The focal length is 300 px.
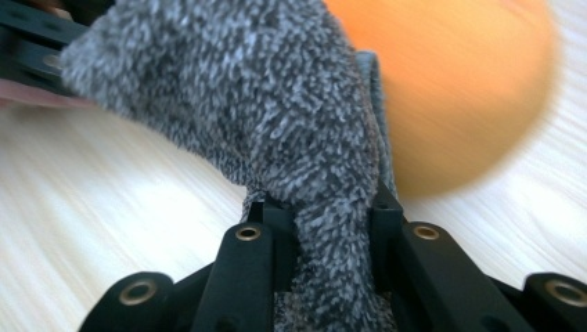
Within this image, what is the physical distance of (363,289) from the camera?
74 mm

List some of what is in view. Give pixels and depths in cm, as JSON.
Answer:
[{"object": "grey fuzzy cloth", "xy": [276, 118], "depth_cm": 7.3}, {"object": "orange plush cushion", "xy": [457, 90], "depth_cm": 18.7}]

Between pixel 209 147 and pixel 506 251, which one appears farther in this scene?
pixel 506 251

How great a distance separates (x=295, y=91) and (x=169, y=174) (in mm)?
142

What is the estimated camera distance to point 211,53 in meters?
0.071

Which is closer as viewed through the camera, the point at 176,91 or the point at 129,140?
the point at 176,91

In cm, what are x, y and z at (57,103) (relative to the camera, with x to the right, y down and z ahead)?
(-13.7, -3.6, 17.3)

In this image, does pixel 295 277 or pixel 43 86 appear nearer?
pixel 295 277

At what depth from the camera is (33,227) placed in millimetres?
186

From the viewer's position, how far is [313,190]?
0.075m

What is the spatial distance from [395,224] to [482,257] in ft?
0.378

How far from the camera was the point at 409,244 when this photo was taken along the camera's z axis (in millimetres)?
68

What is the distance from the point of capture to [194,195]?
0.182 meters

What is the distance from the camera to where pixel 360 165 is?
0.246ft

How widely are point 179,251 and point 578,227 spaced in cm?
21.7

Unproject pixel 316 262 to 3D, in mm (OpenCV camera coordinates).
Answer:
(6, 24, 75)

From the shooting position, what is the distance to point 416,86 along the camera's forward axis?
191 millimetres

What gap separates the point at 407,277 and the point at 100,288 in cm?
17.8
